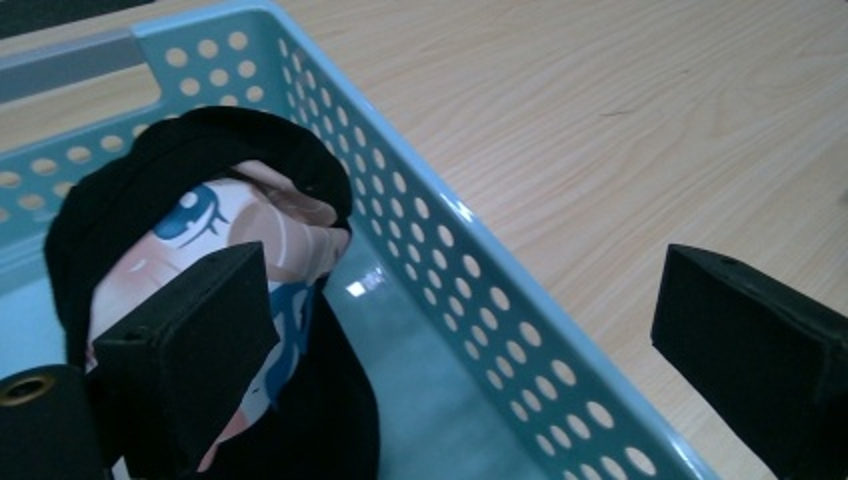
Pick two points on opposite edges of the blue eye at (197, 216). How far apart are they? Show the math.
True size ≈ 1.8 cm
Endpoints: (176, 239), (217, 195)
Apparent size = √((217 - 176)² + (239 - 195)²) = 60 px
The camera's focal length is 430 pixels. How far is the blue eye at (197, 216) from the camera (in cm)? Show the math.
Depth = focal length × true size / apparent size = 430 × 1.8 / 60 = 12.9 cm
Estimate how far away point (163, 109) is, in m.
0.22
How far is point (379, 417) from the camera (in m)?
0.18
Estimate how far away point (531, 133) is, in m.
0.29
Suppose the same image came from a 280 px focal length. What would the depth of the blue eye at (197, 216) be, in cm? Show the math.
Depth = focal length × true size / apparent size = 280 × 1.8 / 60 = 8.4 cm
